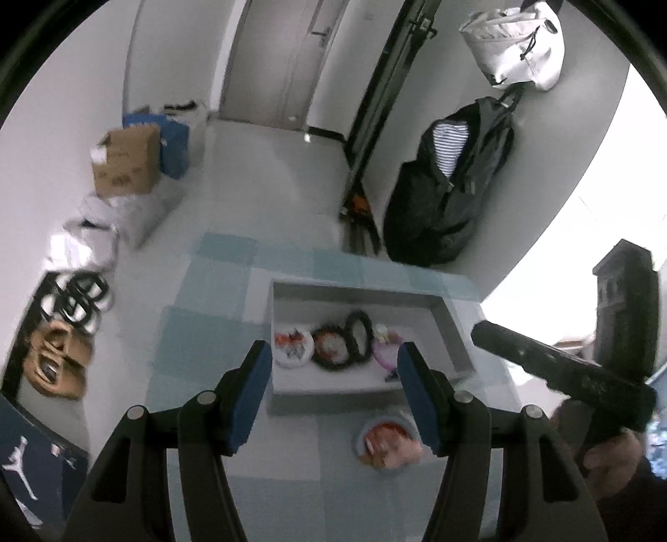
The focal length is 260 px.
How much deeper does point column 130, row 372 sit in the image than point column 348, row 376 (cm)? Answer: 24.8 cm
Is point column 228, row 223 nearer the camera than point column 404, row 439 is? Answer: No
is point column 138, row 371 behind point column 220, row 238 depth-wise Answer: Yes
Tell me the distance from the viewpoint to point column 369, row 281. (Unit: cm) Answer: 34.2 cm
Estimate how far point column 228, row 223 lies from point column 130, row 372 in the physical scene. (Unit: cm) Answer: 68.6 cm
